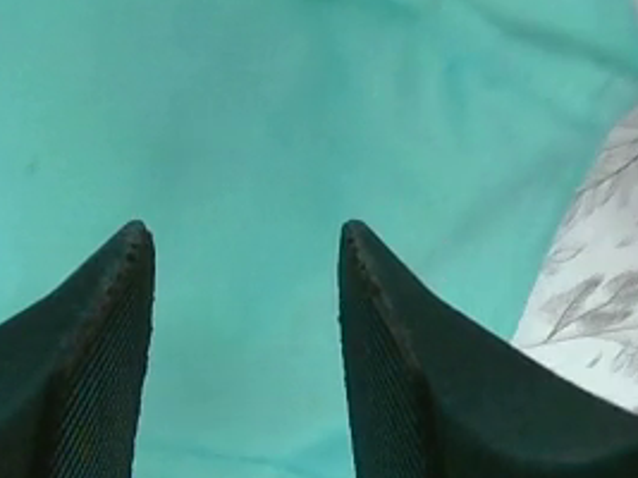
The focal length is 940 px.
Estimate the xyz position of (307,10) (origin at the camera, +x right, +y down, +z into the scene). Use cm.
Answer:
(-0.3, -6.0, 24.2)

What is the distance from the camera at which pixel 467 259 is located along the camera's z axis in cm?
26.3

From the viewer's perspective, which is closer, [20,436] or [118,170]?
[20,436]

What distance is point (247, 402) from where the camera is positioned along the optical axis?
0.885 ft

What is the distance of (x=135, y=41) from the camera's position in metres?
0.24

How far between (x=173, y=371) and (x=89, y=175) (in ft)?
0.20

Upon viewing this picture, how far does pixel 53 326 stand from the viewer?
0.327 feet

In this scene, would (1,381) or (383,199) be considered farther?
(383,199)

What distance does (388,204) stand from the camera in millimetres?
257

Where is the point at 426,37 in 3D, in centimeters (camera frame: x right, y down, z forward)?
(2.8, -5.3, 24.6)

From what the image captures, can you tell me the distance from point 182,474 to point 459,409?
208 mm

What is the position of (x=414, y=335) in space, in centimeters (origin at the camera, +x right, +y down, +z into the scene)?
(1.0, 1.0, 10.0)

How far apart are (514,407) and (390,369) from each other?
0.050 feet

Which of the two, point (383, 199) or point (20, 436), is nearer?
point (20, 436)

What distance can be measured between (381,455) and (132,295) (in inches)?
1.50

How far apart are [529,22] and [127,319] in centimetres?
16.7

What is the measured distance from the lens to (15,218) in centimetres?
25.2

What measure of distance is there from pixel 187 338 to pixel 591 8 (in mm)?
141

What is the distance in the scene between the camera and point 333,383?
10.63 inches

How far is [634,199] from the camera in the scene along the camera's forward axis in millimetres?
261

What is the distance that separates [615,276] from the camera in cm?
26.7
